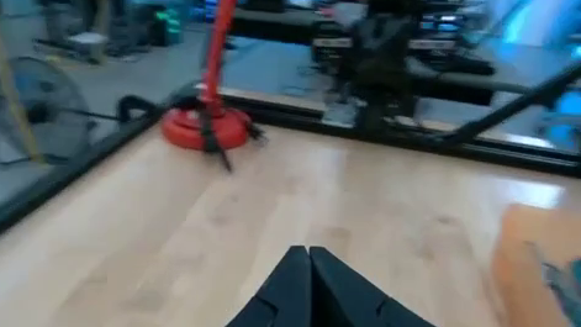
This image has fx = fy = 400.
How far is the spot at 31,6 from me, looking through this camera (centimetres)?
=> Approx. 481.3cm.
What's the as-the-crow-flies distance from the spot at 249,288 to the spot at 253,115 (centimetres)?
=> Approx. 44.8cm.
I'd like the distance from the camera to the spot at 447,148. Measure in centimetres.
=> Approx. 72.0cm.
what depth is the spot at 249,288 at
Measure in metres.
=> Approx. 0.369m.
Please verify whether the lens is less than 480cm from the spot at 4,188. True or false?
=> True.
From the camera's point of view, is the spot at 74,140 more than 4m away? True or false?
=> False.
